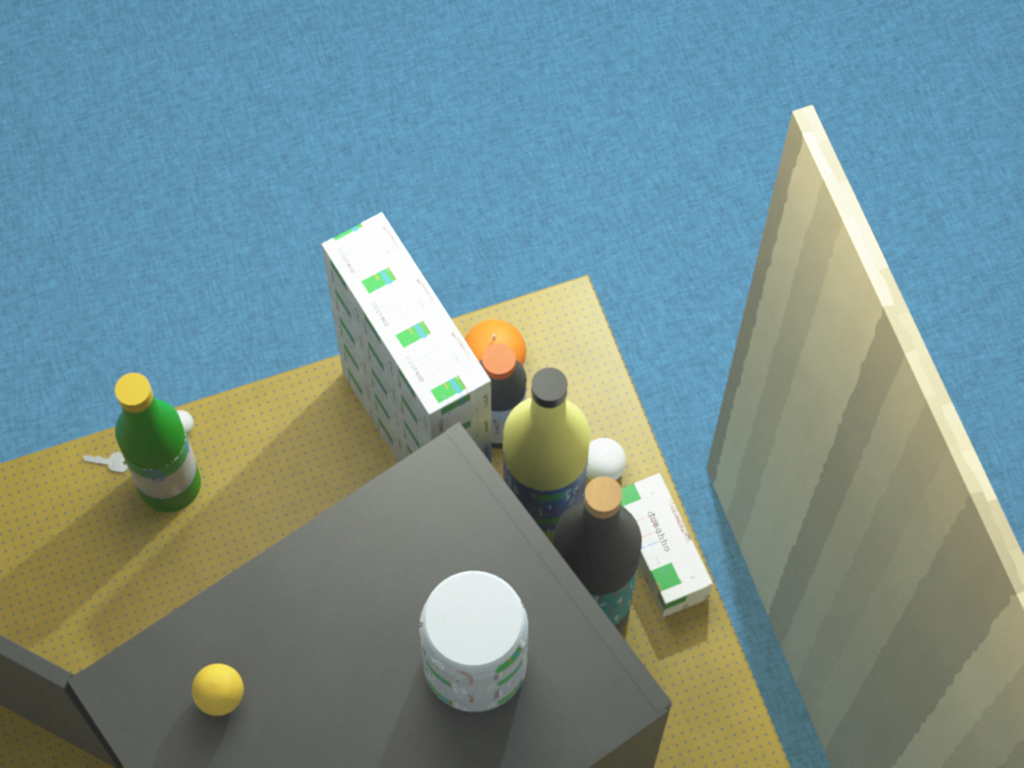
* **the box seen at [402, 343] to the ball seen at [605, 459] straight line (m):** 0.3
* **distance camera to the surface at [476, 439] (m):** 1.9
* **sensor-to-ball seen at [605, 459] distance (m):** 2.1
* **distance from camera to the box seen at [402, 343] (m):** 1.9
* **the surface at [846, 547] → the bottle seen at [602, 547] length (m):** 0.6
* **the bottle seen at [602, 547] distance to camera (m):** 1.8
